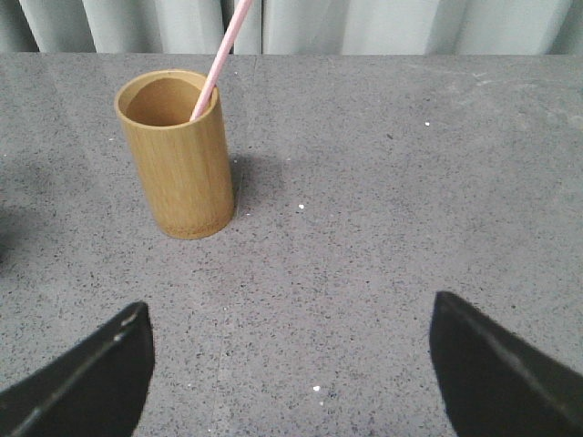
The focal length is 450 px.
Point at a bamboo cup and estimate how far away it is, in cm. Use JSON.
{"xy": [180, 155], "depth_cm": 33.3}
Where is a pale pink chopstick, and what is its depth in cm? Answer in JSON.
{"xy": [211, 79], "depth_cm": 34.8}
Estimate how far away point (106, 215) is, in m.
0.43
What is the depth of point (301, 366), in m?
0.33
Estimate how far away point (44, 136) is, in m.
0.51
